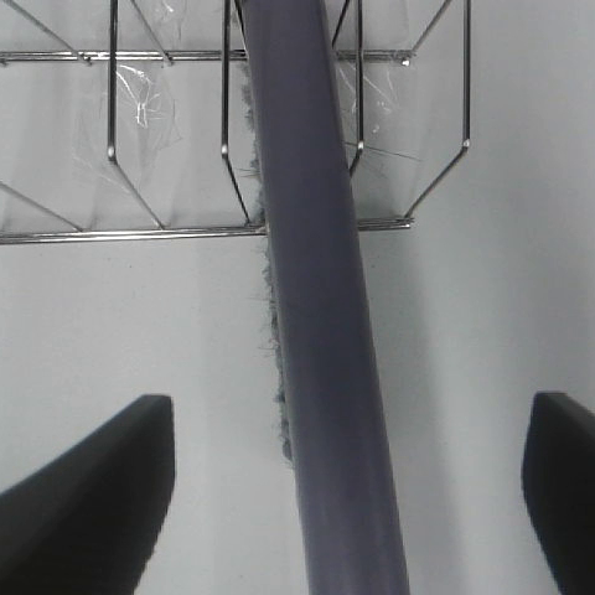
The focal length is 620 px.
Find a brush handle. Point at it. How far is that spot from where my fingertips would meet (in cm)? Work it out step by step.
Where the fingertips would meet: pixel (350, 437), depth ≈ 12.0 cm
Brush handle: pixel (331, 384), depth ≈ 18.5 cm
Forward = object depth − fingertip depth = 18.5 − 12.0 = 6.5 cm
Right of the fingertips ≈ -0.6 cm
Down from the fingertips ≈ 0.1 cm
Distance = √(forward² + right² + down²) = √(6.5² + (-0.6)² + 0.1²) = 6.5 cm
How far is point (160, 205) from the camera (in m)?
0.298
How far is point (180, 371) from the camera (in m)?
0.293
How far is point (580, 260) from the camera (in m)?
0.314
